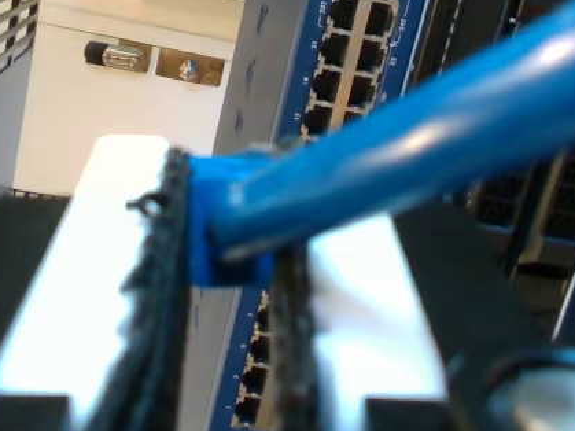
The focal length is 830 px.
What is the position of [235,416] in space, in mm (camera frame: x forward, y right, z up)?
(354, -22, -84)

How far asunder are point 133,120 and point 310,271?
9.296ft

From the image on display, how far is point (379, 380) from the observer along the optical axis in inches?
2.64

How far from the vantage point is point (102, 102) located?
110.31 inches

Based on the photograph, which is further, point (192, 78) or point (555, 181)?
point (192, 78)

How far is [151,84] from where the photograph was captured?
9.205 feet

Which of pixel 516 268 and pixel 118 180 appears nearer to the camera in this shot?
pixel 118 180

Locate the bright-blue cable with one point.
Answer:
(491, 103)

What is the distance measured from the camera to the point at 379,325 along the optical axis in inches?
2.90

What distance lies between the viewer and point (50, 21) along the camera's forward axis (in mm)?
2658

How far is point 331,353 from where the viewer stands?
70 millimetres

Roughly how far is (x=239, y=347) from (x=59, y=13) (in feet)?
8.241

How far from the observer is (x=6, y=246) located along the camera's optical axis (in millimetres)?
82

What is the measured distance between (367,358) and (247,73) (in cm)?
37.5

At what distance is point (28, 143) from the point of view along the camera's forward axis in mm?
2801

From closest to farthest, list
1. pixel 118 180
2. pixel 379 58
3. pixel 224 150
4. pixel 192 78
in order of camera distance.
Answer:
pixel 118 180
pixel 379 58
pixel 224 150
pixel 192 78

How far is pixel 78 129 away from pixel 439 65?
8.648 feet

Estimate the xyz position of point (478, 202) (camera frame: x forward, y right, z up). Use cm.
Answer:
(32.6, 7.3, 0.5)
